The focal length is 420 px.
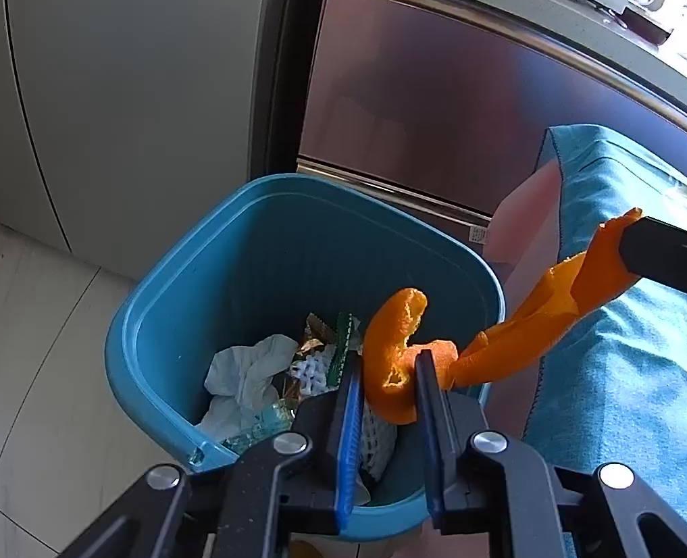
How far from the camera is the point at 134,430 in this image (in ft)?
2.476

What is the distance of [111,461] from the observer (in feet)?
2.313

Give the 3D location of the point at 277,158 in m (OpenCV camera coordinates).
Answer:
(-0.113, -0.201, 0.675)

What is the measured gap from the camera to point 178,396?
0.274 metres

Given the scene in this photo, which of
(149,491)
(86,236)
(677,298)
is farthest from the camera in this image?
(86,236)

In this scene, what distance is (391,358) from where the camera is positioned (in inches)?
4.37

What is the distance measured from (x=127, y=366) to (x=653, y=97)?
0.648 m

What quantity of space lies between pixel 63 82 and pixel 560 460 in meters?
0.776

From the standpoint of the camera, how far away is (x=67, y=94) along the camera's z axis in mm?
533

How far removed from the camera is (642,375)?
0.160m

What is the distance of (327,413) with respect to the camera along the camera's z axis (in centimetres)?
9.5

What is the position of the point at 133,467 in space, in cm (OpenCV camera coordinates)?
(-43.5, 38.3, 70.9)

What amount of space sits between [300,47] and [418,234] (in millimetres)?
426

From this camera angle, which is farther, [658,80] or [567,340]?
[658,80]

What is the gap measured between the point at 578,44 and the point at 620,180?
279 mm

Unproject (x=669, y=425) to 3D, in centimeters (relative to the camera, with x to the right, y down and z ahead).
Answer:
(15.1, 7.3, 14.3)

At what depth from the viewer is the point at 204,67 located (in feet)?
1.528

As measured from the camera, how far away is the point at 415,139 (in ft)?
1.924

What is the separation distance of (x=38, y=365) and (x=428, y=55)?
1.017m

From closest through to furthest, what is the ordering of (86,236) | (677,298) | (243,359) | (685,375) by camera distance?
(685,375) < (677,298) < (243,359) < (86,236)

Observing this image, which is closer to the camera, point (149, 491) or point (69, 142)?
point (149, 491)

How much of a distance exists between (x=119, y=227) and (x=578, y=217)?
0.807m

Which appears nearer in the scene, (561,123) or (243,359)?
(243,359)
